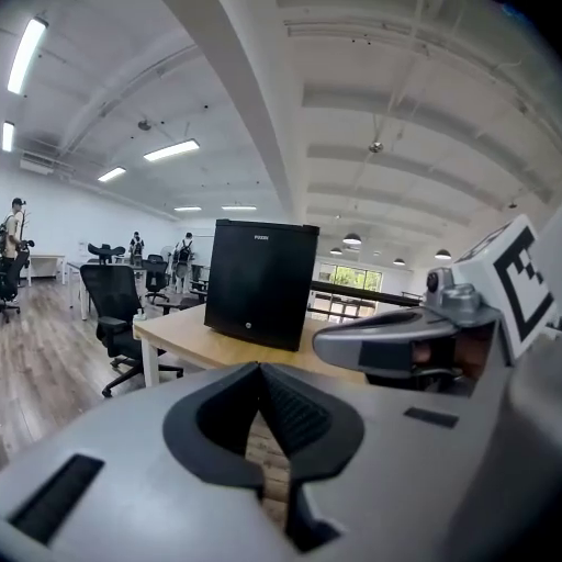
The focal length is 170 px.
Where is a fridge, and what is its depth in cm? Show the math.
Pixel: (260, 279)
Opposite edges: (210, 275), (310, 290)
Apparent size = sqrt((310 - 210)^2 + (290 - 275)^2) = 101 px
True size: about 40.7 cm
Distance = focal length * true size / apparent size = 170 * 40.7 / 101 = 68.5 cm
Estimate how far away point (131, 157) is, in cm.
322.8
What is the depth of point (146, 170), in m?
3.964
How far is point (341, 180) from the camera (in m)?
3.717
